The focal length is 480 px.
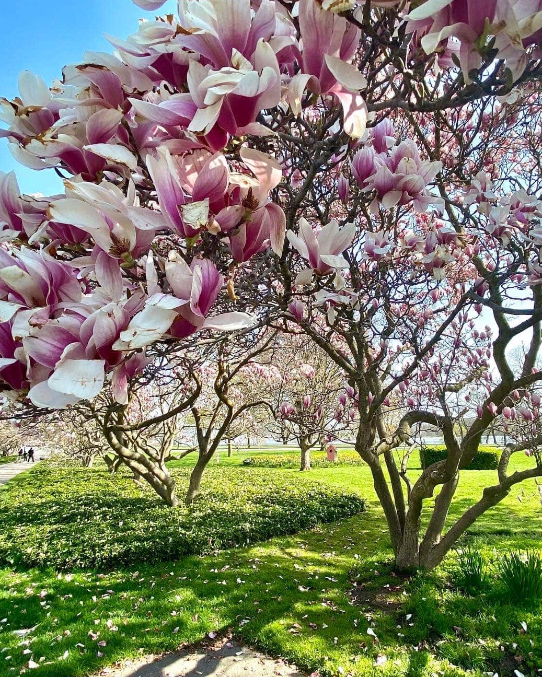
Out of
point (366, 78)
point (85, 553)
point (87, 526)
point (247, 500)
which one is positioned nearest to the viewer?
point (366, 78)

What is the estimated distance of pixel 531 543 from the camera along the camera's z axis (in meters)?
7.19

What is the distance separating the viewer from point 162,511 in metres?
9.29

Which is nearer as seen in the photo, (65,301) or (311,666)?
(65,301)

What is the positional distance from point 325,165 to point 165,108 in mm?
1034

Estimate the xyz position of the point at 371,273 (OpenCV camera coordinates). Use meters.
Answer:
(0.61, -0.39, 2.86)

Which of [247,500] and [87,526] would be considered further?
[247,500]

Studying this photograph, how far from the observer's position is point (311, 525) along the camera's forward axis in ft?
30.6

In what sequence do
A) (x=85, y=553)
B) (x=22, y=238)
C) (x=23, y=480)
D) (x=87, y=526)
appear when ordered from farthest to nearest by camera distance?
1. (x=23, y=480)
2. (x=87, y=526)
3. (x=85, y=553)
4. (x=22, y=238)

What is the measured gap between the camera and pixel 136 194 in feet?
2.95

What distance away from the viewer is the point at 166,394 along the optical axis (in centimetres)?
558

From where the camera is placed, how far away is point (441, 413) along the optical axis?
234 inches

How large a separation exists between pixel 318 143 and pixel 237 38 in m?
0.42

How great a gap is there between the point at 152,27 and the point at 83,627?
18.0 ft

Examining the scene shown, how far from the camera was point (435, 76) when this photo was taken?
8.15ft

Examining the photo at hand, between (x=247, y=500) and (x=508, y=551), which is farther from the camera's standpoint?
(x=247, y=500)

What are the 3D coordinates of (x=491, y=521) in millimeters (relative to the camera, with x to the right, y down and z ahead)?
(4147, 3421, 9013)

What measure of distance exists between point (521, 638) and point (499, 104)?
4.55 m

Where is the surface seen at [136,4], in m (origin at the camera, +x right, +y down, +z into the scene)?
(-0.30, -0.75, 1.07)

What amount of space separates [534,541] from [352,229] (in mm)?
8085

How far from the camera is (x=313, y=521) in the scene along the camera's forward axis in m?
9.45

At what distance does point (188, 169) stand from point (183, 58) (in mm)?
230

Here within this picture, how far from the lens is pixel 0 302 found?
2.52 feet
